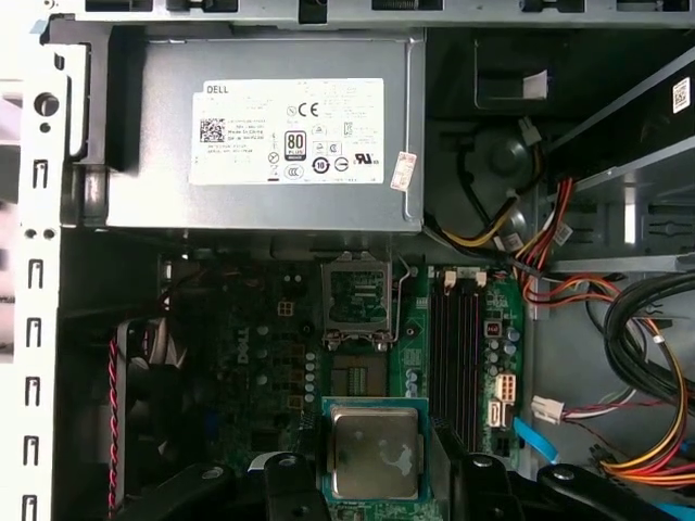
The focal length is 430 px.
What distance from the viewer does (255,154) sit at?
17.3 centimetres

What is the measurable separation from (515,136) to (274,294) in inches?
8.40

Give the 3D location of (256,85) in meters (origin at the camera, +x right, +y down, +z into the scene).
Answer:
(-0.037, -0.073, 0.173)

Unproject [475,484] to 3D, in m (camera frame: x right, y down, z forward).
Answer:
(0.029, 0.050, 0.097)

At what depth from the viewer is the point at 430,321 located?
307mm

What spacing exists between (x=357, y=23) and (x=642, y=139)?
0.487 ft

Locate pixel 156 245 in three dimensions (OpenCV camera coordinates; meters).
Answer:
(-0.117, -0.013, 0.262)

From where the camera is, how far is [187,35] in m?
0.171

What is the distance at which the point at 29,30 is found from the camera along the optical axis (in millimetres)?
163

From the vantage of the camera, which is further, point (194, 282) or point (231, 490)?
point (194, 282)

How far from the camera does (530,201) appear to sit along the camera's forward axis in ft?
1.036

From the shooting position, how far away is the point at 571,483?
100 mm

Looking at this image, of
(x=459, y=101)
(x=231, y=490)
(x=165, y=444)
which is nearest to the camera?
(x=231, y=490)

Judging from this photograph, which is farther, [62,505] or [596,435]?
[596,435]

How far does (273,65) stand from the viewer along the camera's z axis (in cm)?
17.3

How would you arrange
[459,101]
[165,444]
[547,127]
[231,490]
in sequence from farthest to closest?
[547,127] → [459,101] → [165,444] → [231,490]

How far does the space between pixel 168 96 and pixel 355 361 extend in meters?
0.208

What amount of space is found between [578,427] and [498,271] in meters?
0.132

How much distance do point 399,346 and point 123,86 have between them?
23.0 cm

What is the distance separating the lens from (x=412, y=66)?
0.561 feet

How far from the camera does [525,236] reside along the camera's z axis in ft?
1.047

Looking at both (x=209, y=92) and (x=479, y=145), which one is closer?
(x=209, y=92)

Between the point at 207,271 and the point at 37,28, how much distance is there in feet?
0.566
